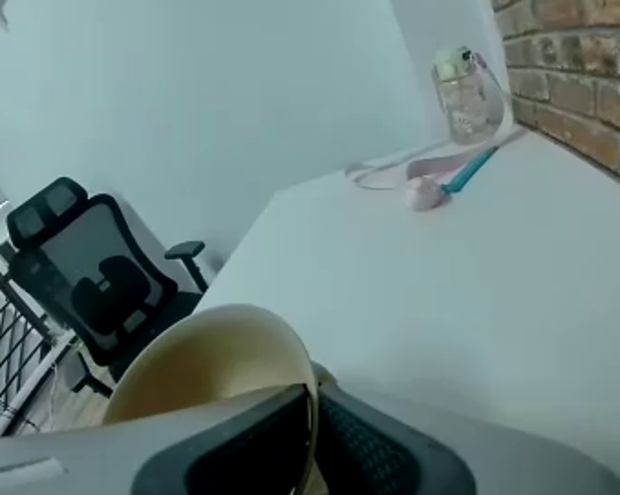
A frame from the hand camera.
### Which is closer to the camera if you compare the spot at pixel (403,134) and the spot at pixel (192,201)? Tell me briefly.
The spot at pixel (403,134) sits closer.

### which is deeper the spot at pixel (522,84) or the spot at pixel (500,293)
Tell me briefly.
The spot at pixel (522,84) is deeper.

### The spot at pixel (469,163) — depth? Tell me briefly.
I'd say 40.5cm.

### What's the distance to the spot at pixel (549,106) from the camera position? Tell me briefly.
Close to 33.6cm.

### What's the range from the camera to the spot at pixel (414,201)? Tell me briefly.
Its depth is about 35.2cm.

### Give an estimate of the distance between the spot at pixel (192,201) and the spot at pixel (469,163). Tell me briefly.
Somewhere around 93.0cm.

